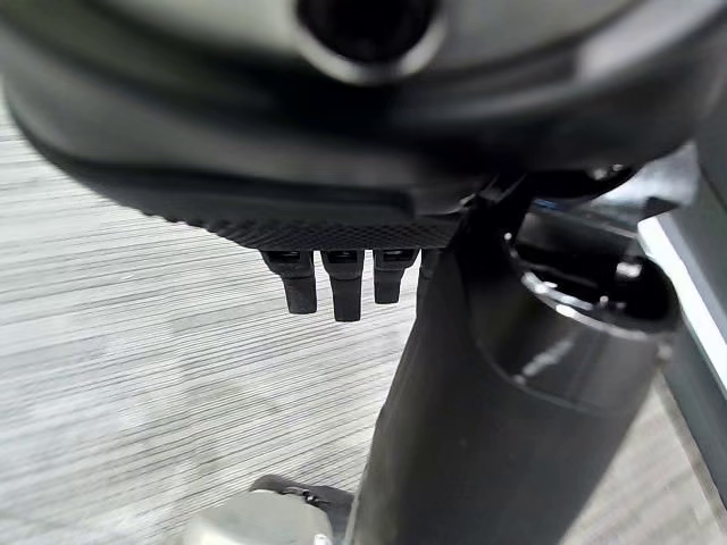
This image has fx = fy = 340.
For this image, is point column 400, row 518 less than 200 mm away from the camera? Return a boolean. true
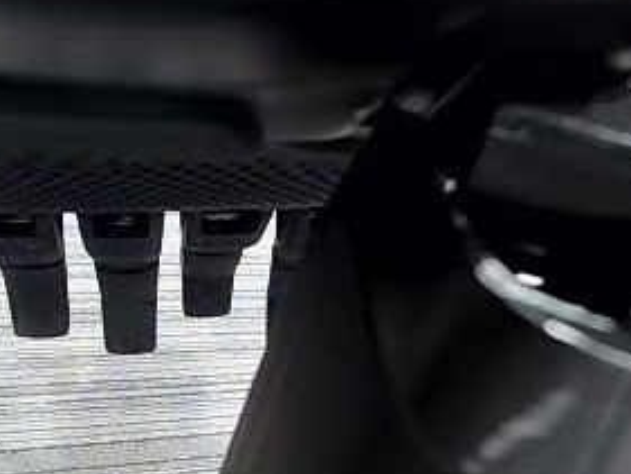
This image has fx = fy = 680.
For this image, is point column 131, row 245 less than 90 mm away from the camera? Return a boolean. false
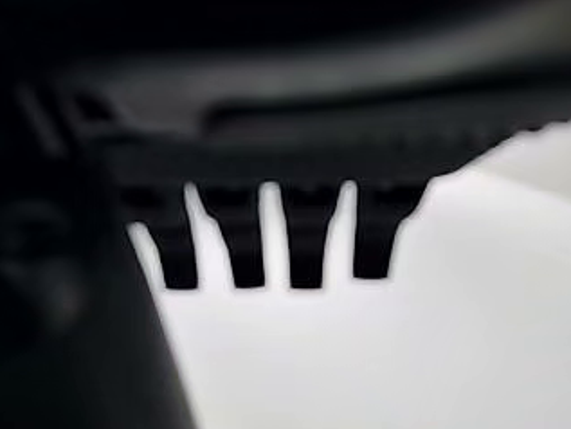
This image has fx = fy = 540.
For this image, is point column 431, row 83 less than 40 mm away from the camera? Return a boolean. false
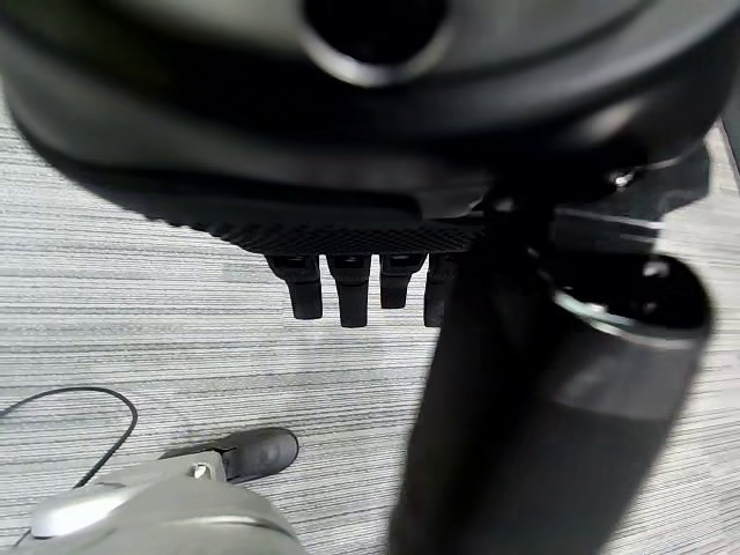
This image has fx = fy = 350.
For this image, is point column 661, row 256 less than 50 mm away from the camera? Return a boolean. false
